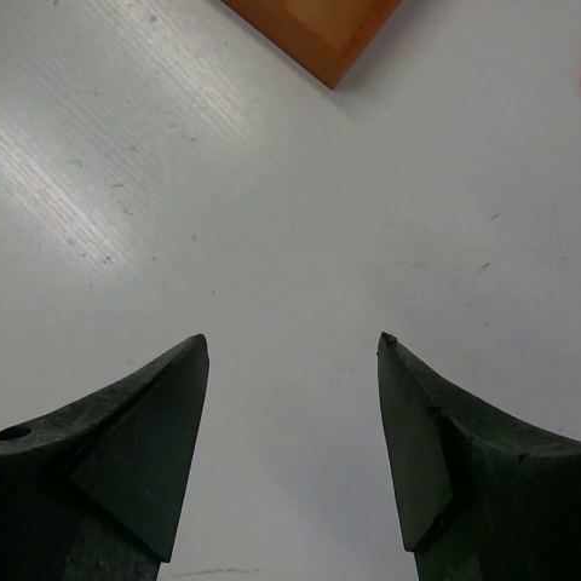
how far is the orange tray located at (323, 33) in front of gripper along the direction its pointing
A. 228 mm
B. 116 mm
A
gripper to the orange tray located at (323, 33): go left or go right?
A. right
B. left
A
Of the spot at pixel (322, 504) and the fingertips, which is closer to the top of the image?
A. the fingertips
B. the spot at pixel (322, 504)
A
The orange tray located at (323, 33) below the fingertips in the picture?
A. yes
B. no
B
